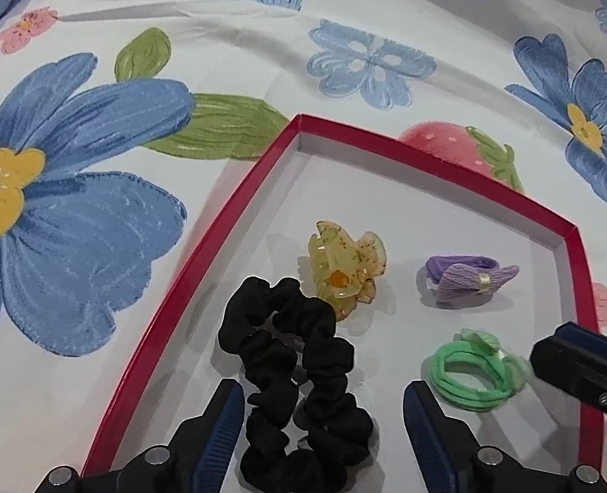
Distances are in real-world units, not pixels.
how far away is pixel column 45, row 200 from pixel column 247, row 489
Somewhere around 18.4 centimetres.
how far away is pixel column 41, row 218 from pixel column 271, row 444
Somewhere around 16.8 centimetres.
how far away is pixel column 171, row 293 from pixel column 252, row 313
Somewhere around 3.4 centimetres.
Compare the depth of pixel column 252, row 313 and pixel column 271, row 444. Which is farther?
That would be pixel column 252, row 313.
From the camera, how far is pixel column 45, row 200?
16.3 centimetres or so.
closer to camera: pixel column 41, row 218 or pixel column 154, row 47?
Pixel column 41, row 218, I think.
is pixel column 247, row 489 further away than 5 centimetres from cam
yes
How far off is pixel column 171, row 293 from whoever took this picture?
Depth: 13.4 centimetres.
